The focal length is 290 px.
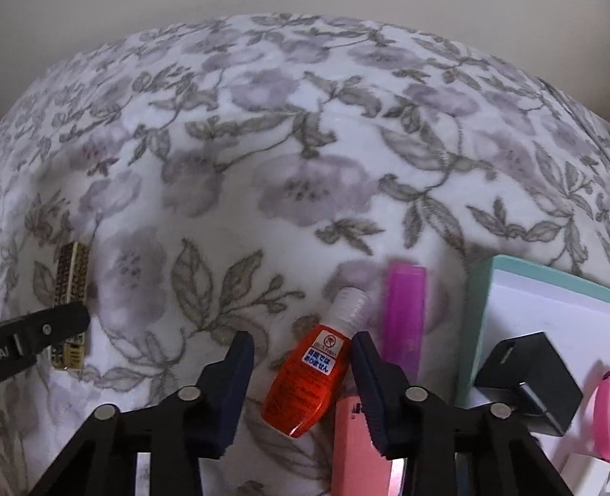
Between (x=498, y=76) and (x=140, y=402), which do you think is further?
(x=498, y=76)

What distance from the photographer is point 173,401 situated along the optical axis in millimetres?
70

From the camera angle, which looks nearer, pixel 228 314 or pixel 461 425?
pixel 461 425

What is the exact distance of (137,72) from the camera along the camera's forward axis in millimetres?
271

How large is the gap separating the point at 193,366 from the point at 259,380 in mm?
37

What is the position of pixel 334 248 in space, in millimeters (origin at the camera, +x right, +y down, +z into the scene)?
(16, 0, 160)

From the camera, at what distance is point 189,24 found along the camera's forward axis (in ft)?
1.061

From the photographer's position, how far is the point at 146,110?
8.96 inches

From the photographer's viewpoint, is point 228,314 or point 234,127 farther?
point 234,127

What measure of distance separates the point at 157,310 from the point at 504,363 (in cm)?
18.5

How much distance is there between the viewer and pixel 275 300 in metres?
0.150

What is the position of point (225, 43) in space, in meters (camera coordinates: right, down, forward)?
(-0.091, -0.241, 0.272)

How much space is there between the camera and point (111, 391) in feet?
0.427

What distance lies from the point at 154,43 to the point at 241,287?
40.6cm

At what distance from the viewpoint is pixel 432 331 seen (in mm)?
138

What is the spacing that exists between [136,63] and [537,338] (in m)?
0.477

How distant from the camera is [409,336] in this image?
0.130 meters

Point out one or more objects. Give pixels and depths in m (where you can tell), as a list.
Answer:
- clear cap (348, 310)
- teal-rimmed white box (483, 308): 0.112 m
- black cube (525, 379): 0.084 m
- blanket (293, 141): 0.192 m
- magenta case (405, 311): 0.135 m
